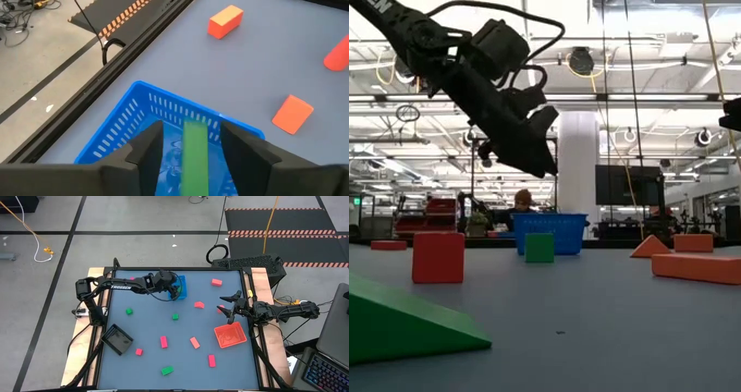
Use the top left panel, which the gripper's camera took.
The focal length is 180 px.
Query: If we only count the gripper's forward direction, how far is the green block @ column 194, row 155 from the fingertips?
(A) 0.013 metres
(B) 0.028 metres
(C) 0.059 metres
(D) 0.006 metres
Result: C
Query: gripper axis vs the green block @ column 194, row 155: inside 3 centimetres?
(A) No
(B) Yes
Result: A
